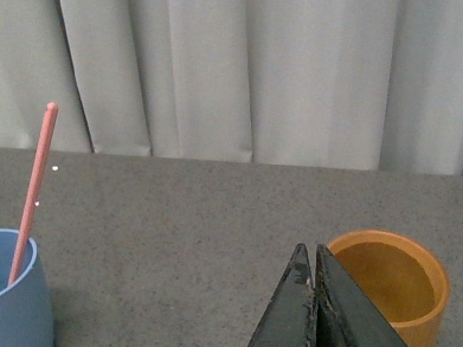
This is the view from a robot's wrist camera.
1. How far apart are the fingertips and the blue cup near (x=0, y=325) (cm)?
~31.7 centimeters
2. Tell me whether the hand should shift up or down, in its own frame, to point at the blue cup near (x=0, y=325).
down
